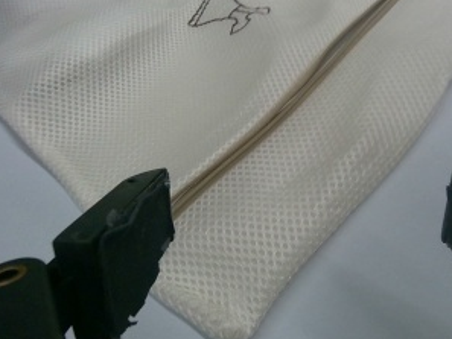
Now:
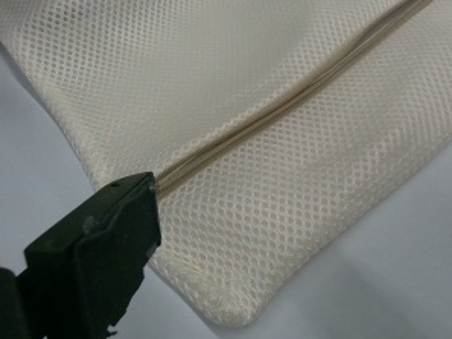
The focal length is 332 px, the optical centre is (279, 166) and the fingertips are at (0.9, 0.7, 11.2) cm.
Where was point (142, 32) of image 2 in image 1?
[126, 87]
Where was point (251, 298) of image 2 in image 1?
[249, 314]
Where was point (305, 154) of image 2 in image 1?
[283, 174]
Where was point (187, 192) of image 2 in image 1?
[181, 225]
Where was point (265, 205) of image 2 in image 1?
[251, 226]
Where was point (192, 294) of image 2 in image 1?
[195, 318]
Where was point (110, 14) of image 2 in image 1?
[95, 76]
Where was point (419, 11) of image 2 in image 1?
[372, 26]
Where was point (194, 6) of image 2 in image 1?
[170, 56]
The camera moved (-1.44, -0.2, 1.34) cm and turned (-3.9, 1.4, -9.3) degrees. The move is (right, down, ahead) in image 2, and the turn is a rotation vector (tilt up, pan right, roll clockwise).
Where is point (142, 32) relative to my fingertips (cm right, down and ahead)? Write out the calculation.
In image 1: (126, 87)
Lens distortion: small
With the camera's turn undone = (126, 87) rotated by (3.9, -1.4, 9.3) degrees = (130, 36)
Disparity in x = 130 − 142 = -12 px
Pixels from centre = 130 − 279 = -149 px
Depth = (focal length × move right − pixels from centre × move ahead) ÷ disparity = (332 × (-1.44) − (-149) × 1.34) ÷ (-12) = (-478.08 − (-199.66)) ÷ (-12) = -278.42 ÷ (-12) = 23.2 cm
Right of the camera ≈ -9.7 cm
Down from the camera ≈ -9.5 cm
From the fingertips = (right, down, depth) − fingertips = (-9.7, -9.5, 23.2) − (0.9, 0.7, 11.2) = (-10.6, -10.2, 12.0) cm
Is that point where the fingertips would close? no
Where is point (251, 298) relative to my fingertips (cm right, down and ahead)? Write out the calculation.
In image 1: (249, 314)
Lens distortion: small
With the camera's turn undone = (249, 314) rotated by (3.9, -1.4, 9.3) degrees = (221, 281)
Disparity in x = 221 − 251 = -30 px
Pixels from centre = 221 − 279 = -58 px
Depth = (focal length × move right − pixels from centre × move ahead) ÷ disparity = (332 × (-1.44) − (-58) × 1.34) ÷ (-30) = (-478.08 − (-77.72)) ÷ (-30) = -400.36 ÷ (-30) = 13.3 cm
Right of the camera = (x − centre x) × depth ÷ focal length = (251 − 279) × 13.3 ÷ 332 = -1.1 cm
Down from the camera = (y − centre y) × depth ÷ focal length = (298 − 166) × 13.3 ÷ 332 = 5.3 cm
From the fingertips = (right, down, depth) − fingertips = (-1.1, 5.3, 13.3) − (0.9, 0.7, 11.2) = (-2.0, 4.6, 2.1) cm
Is that point where the fingertips would close? no
